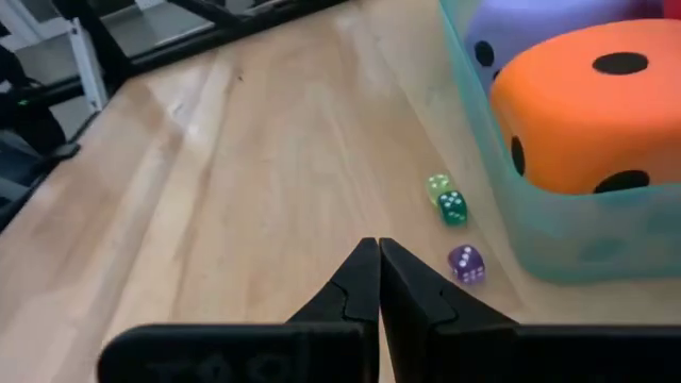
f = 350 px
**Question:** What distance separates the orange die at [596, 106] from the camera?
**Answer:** roughly 123mm

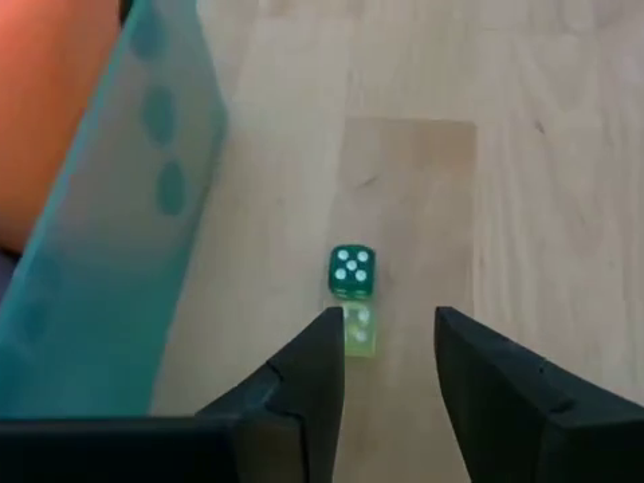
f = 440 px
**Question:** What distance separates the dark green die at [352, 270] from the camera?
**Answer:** roughly 127mm

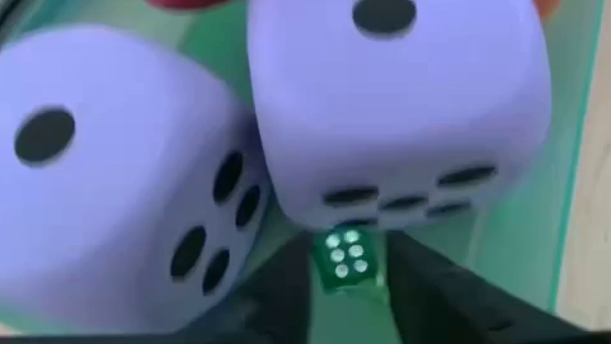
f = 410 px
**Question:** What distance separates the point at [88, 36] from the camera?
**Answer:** roughly 114mm

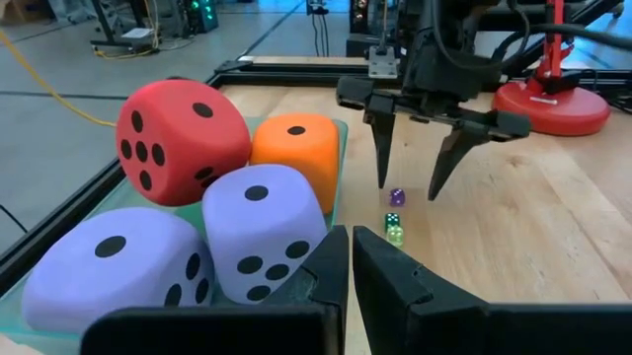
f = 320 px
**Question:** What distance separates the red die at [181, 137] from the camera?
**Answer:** roughly 229mm

